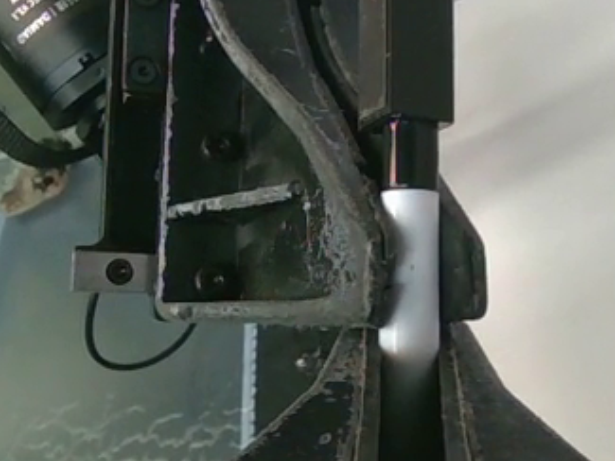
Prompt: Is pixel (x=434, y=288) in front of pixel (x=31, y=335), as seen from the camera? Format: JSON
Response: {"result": true}

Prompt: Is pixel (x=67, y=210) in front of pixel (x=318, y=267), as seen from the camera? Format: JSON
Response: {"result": false}

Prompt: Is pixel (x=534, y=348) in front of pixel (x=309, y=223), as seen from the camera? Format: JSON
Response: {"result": false}

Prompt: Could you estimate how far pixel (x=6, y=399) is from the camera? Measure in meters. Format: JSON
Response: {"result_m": 0.777}

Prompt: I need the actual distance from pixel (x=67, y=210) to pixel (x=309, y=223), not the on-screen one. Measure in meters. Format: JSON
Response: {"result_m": 0.828}

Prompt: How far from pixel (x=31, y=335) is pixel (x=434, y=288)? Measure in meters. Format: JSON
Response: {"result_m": 0.759}

